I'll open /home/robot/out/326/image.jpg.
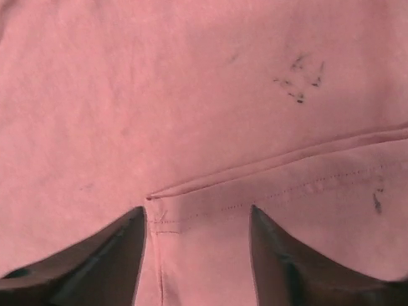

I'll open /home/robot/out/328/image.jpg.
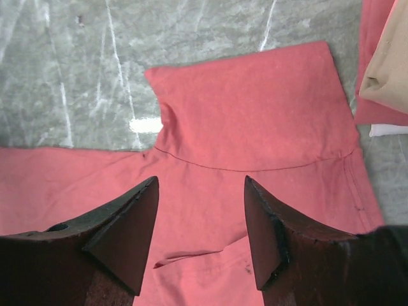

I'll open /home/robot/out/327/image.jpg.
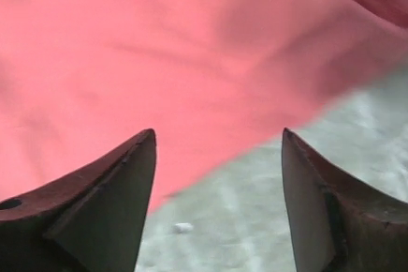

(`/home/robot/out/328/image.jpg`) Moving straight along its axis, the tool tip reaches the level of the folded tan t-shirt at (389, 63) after 50 millimeters.
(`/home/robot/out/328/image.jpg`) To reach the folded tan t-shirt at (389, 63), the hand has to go right.
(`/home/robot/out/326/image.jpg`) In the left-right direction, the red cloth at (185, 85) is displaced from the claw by 9 millimeters left.
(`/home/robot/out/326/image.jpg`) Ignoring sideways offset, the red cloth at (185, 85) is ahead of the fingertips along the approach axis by 82 millimeters.
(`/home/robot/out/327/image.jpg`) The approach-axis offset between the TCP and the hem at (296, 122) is 31 millimeters.
